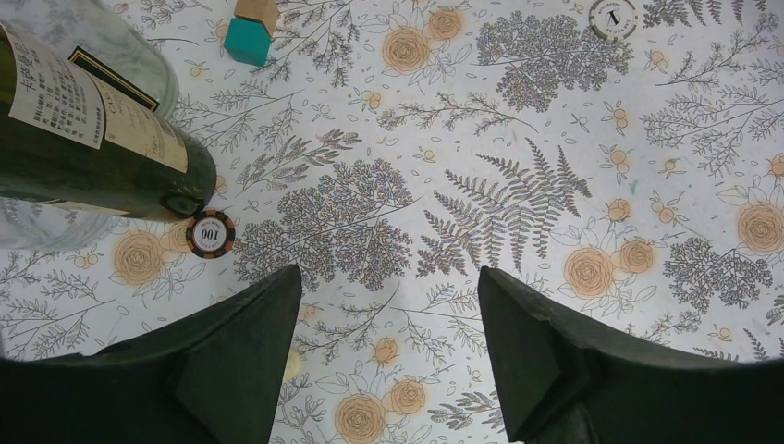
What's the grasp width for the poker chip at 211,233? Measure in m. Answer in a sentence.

The real width of the poker chip at 211,233 is roughly 0.040 m.

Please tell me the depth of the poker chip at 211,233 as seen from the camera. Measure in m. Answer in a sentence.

Judging by eye, the poker chip at 211,233 is 0.320 m from the camera.

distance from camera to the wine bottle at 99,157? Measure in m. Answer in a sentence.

From the viewpoint of this photo, the wine bottle at 99,157 is 0.197 m away.

